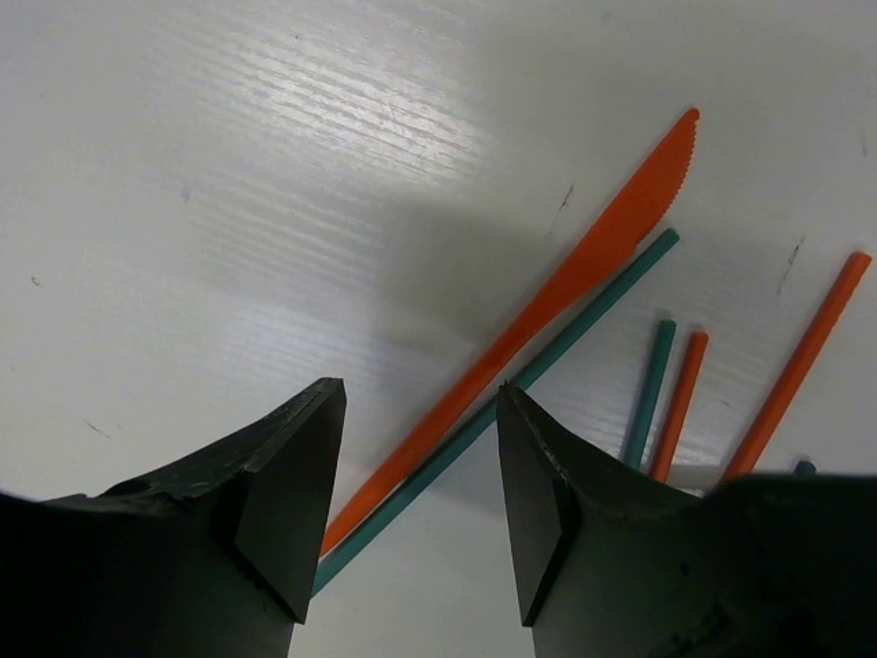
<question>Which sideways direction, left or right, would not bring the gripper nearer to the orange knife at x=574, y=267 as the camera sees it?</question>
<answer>Left</answer>
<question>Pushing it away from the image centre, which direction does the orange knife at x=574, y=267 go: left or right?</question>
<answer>Right</answer>
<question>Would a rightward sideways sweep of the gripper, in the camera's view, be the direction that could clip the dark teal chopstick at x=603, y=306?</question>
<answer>Yes</answer>
